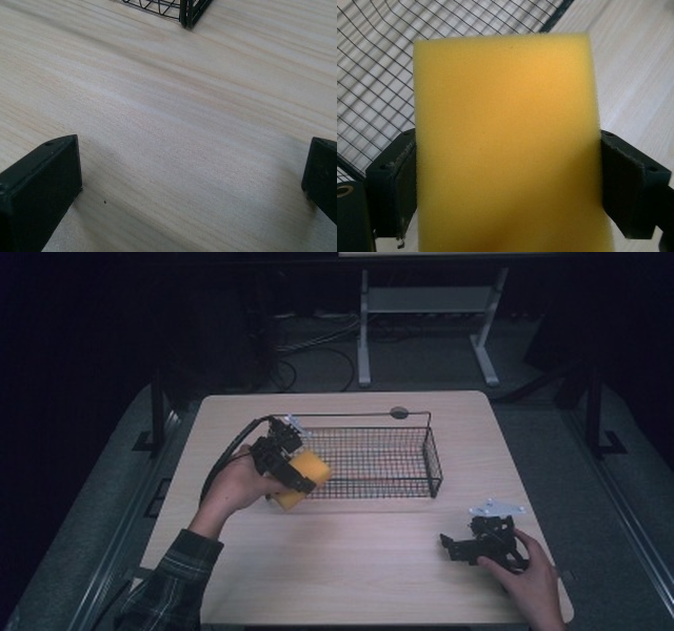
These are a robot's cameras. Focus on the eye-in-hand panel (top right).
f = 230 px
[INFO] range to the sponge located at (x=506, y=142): 8.0 cm
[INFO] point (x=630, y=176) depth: 7.3 cm
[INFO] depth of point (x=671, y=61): 27.1 cm
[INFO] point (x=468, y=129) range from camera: 7.9 cm
